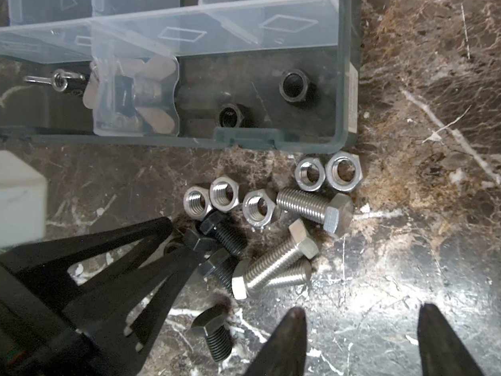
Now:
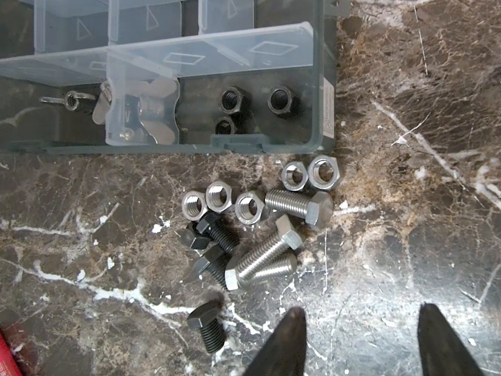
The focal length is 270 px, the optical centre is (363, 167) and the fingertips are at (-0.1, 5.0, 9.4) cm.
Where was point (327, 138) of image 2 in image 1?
[351, 134]
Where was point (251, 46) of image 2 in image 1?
[261, 20]
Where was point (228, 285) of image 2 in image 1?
[235, 292]
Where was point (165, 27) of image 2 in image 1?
out of view
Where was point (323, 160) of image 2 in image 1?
[343, 157]
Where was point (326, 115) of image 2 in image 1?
[350, 107]
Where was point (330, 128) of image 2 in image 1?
[353, 122]
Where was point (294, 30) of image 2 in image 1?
[315, 0]
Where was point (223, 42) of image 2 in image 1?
[228, 15]
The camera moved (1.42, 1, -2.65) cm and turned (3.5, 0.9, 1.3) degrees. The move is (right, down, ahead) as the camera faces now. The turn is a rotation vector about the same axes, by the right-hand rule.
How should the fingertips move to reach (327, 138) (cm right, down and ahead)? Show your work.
Same point in image 1: (351, 134)
Lens distortion: small
Without the rotation = (351, 134) rotated by (-3.5, -0.9, -1.3) degrees = (346, 151)
Disparity in x = 346 − 327 = 19 px
Pixels from centre = 346 − 363 = -17 px
Depth = (focal length × move right − pixels from centre × move ahead) ÷ disparity = (270 × 1.42 − (-17) × (-2.65)) ÷ 19 = (383.4 − 45.05) ÷ 19 = 338.35 ÷ 19 = 17.8 cm
Right of the camera = (x − centre x) × depth ÷ focal length = (327 − 363) × 17.8 ÷ 270 = -2.4 cm
Down from the camera = (y − centre y) × depth ÷ focal length = (138 − 167) × 17.8 ÷ 270 = -1.9 cm
Offset = (right, down, depth) − fingertips = (-2.4, -1.9, 17.8) − (-0.1, 5.0, 9.4) = (-2.3, -6.9, 8.4) cm
Between the fingers? no
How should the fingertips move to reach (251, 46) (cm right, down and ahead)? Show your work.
Same point in image 1: (261, 20)
Lens distortion: small
Without the rotation = (261, 20) rotated by (-3.5, -0.9, -1.3) degrees = (256, 42)
Disparity in x = 256 − 251 = 5 px, too small to triangulate
Depth by eye ≈ 17.7 cm
Right of the camera ≈ -7.4 cm
Down from the camera ≈ -7.5 cm
Offset = (right, down, depth) − fingertips = (-7.4, -7.5, 17.7) − (-0.1, 5.0, 9.4) = (-7.3, -12.5, 8.3) cm
Between the fingers? no
